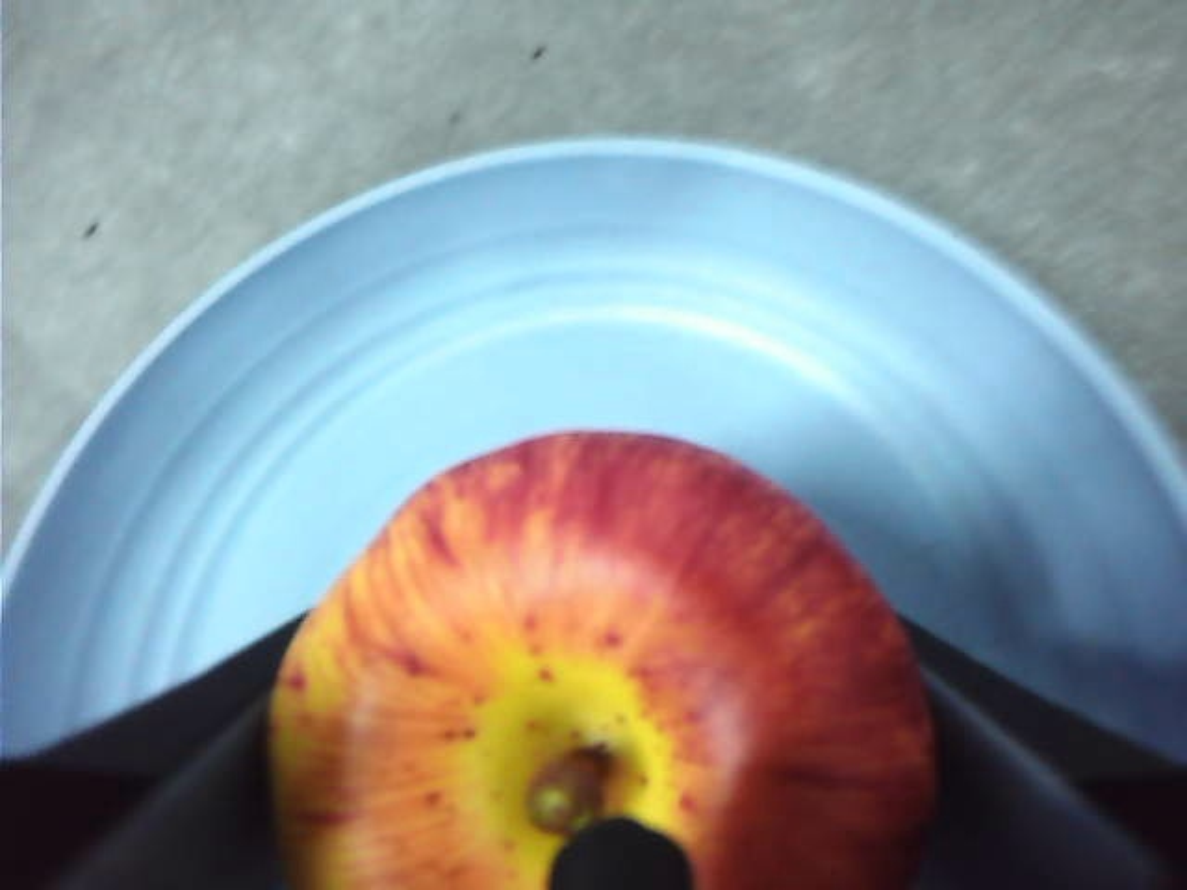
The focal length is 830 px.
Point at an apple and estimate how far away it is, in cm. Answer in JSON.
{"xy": [599, 625], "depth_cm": 7.9}
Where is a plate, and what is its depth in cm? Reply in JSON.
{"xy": [744, 305], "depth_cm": 15.9}
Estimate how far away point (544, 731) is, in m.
0.079
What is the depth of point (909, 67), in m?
0.177
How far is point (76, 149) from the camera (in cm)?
22.4
